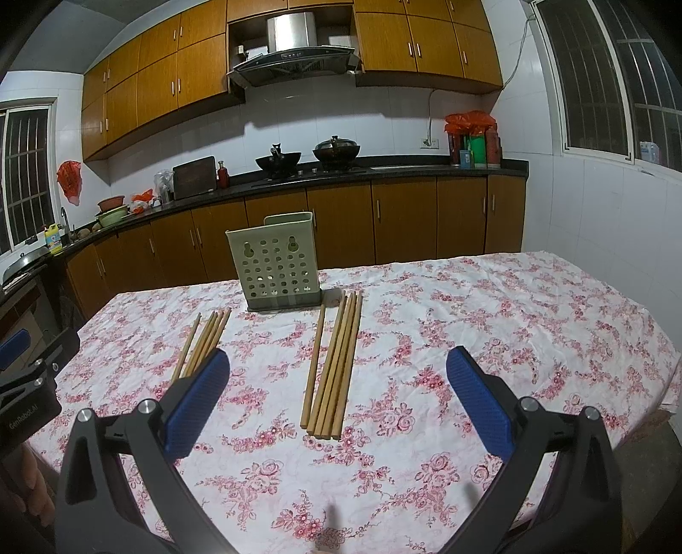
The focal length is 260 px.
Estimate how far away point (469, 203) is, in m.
1.521
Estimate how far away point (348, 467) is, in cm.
18.0
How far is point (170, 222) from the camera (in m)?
1.473
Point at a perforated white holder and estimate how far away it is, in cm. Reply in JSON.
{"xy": [275, 262], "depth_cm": 39.5}
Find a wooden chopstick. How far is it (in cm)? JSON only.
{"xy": [320, 320], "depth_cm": 38.5}
